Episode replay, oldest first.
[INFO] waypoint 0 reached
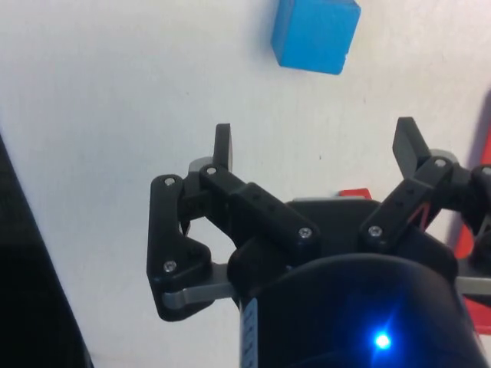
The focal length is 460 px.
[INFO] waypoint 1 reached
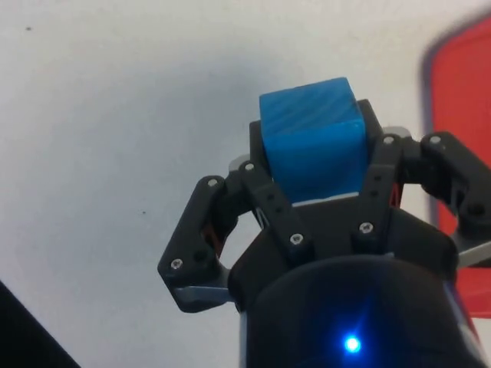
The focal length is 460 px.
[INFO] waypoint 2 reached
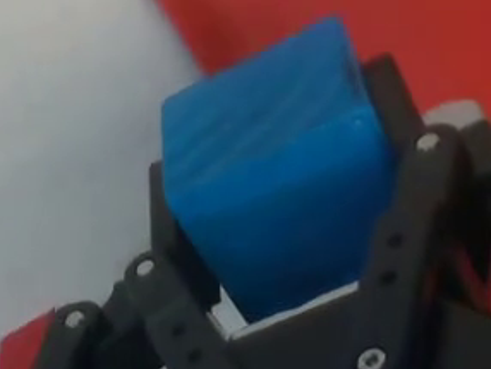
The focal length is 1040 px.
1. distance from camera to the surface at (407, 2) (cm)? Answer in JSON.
{"result_cm": 34.7}
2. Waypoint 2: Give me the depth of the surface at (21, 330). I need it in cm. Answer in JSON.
{"result_cm": 40.0}
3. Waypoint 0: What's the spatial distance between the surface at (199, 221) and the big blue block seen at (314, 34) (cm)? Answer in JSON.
{"result_cm": 24.3}
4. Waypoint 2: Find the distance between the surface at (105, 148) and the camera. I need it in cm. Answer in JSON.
{"result_cm": 36.3}
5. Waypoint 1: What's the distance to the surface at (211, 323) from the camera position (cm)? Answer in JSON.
{"result_cm": 56.2}
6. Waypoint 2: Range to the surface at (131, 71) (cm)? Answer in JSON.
{"result_cm": 34.9}
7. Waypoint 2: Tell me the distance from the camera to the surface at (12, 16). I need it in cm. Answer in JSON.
{"result_cm": 33.4}
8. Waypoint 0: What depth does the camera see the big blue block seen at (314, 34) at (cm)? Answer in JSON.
{"result_cm": 33.1}
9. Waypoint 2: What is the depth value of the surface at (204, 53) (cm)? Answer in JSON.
{"result_cm": 33.9}
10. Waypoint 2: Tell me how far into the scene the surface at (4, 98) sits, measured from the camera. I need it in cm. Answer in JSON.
{"result_cm": 34.9}
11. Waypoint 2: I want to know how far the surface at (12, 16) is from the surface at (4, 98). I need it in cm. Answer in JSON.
{"result_cm": 2.9}
